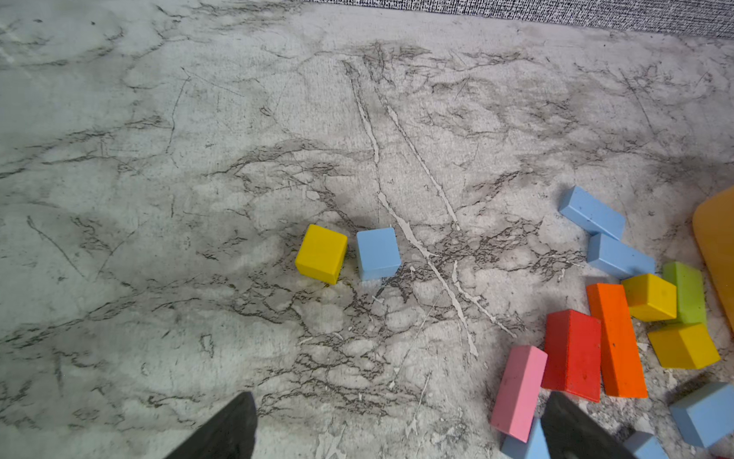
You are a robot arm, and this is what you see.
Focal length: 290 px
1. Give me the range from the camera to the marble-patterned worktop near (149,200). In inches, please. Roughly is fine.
Roughly 9 in.
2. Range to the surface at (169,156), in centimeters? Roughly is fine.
Depth: 25 cm.
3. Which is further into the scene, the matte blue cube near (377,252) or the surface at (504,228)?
That's the surface at (504,228).
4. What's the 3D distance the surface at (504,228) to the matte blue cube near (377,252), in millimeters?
Around 133 mm.
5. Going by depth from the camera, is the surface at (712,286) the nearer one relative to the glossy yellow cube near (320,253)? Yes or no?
no
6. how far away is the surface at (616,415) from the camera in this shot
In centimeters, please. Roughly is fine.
Roughly 21 cm.
